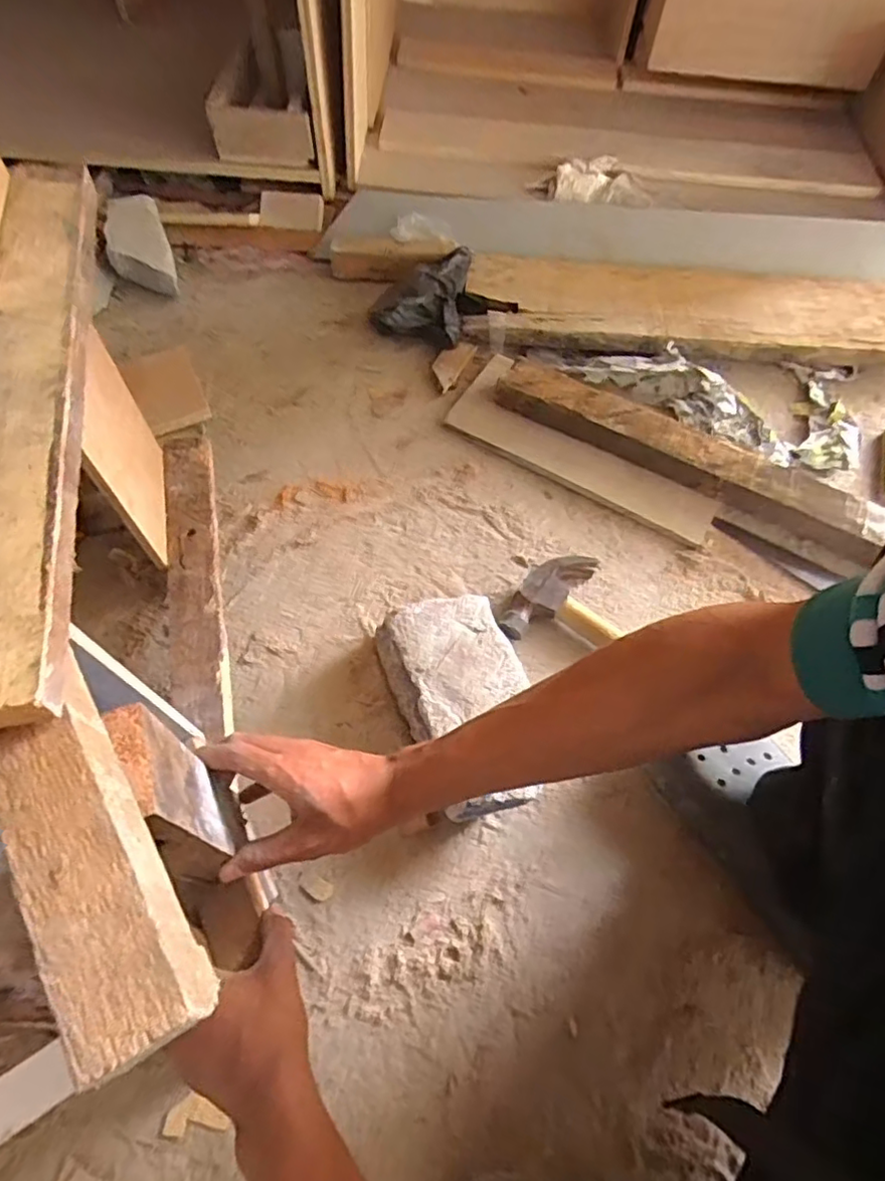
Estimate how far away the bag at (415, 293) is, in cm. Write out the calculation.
Edges: (369, 316), (461, 316)
Physical size ≈ 13.2 cm
Size in pixels = 461 - 369 = 92 px
Focal length ≈ 620 px
Depth = focal length · physical size / size in pixels = 620 · 13.2 / 92 = 89.0 cm
